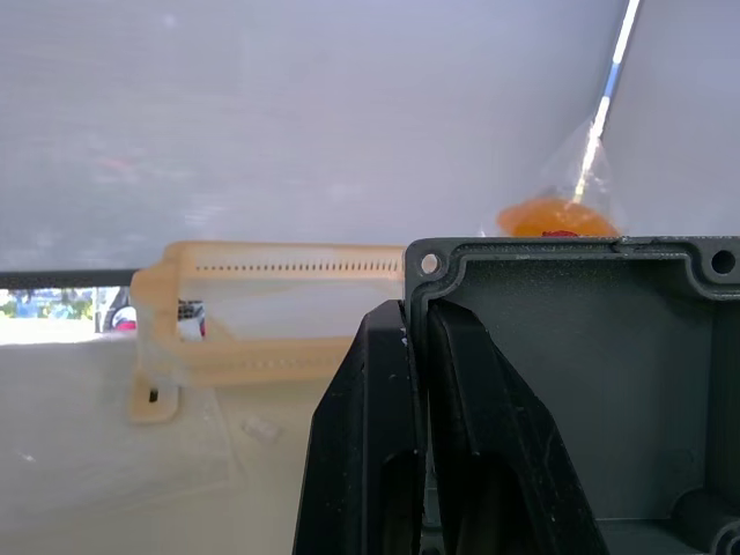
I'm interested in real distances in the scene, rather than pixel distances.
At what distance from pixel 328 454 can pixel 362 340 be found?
0.023m

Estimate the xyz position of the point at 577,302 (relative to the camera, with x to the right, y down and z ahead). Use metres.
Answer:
(0.047, 0.006, 0.103)

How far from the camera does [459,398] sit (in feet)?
0.212

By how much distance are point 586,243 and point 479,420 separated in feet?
0.159

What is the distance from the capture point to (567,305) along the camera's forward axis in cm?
10.3

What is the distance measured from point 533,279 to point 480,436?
0.052 meters

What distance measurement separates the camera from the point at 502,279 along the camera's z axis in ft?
0.336

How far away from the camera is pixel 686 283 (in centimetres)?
9.4

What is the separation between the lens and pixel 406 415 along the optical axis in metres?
0.063

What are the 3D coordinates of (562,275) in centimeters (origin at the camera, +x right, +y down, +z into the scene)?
(4.3, 0.0, 10.3)

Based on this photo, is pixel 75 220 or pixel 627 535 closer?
pixel 627 535

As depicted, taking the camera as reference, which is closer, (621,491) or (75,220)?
(621,491)

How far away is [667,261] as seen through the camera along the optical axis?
0.098 m

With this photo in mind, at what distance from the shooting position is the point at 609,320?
104 millimetres

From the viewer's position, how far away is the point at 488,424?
6.1 cm

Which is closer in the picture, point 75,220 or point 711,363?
point 711,363

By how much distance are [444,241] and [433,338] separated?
0.064 feet

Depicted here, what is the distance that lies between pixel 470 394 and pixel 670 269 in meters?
0.063

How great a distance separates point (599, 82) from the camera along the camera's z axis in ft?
2.334

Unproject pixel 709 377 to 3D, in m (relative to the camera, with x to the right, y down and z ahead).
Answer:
(0.080, 0.024, 0.106)

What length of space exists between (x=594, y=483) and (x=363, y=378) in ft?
0.236
